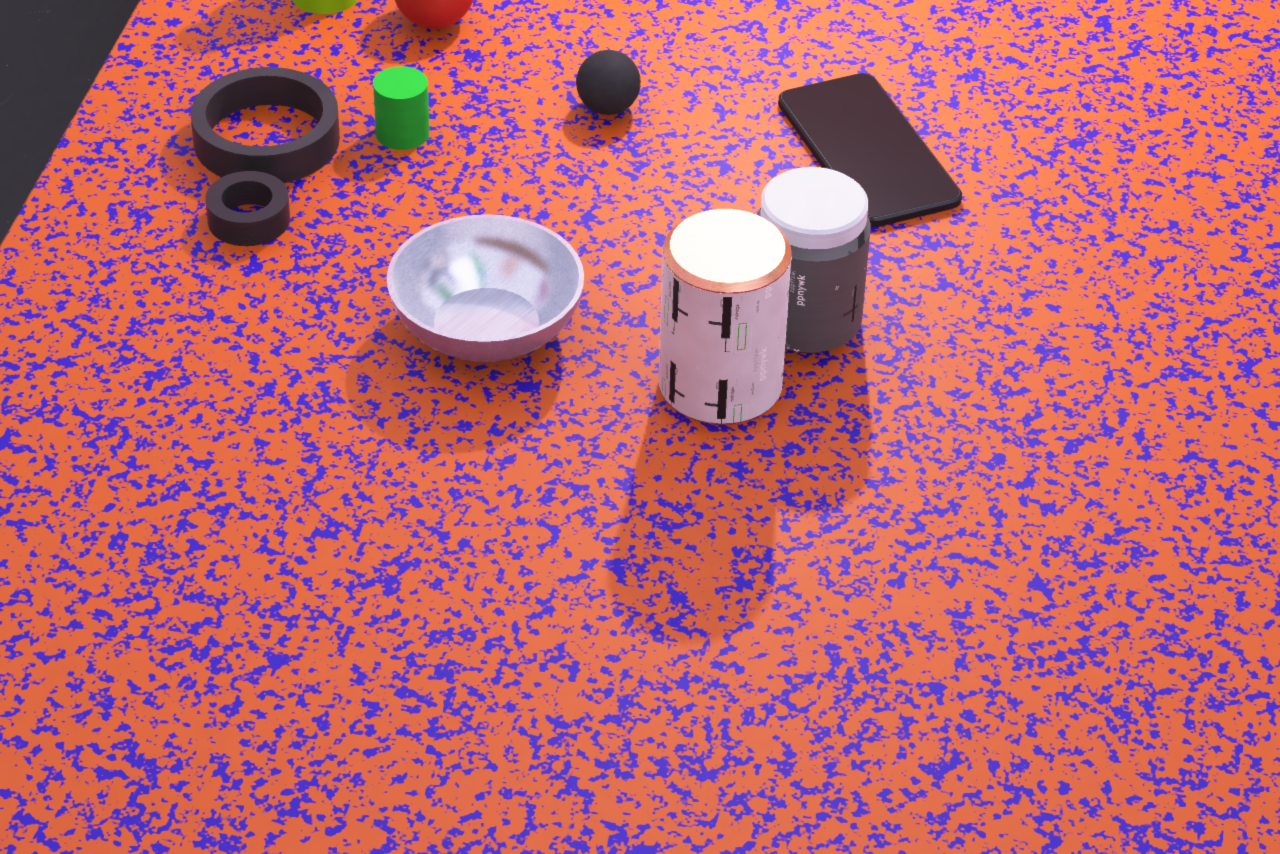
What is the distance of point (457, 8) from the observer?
204.4cm

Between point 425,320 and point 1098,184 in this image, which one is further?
point 1098,184

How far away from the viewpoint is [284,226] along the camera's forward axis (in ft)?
6.249

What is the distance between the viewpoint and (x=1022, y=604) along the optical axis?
1.682m

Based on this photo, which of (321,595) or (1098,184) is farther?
(1098,184)

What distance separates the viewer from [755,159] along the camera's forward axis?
197.2 cm

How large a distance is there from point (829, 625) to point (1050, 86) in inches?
20.90

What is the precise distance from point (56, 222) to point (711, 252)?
449 mm

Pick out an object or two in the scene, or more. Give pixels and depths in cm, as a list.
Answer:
- phone (870, 147): 197.0 cm
- can (723, 316): 172.2 cm

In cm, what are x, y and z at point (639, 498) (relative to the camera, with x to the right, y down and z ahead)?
(0.0, 4.1, 173.7)

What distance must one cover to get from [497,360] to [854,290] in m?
0.217

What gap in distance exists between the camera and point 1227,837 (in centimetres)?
156.2

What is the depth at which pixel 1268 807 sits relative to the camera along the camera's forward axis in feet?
5.176

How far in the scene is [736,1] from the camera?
2103 mm

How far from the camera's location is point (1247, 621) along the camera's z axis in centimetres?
167.6

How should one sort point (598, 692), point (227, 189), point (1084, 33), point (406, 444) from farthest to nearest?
point (1084, 33) > point (227, 189) > point (406, 444) > point (598, 692)

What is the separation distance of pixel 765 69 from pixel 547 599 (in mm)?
518

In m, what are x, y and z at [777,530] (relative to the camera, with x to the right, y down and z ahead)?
(0.078, 0.059, 1.721)
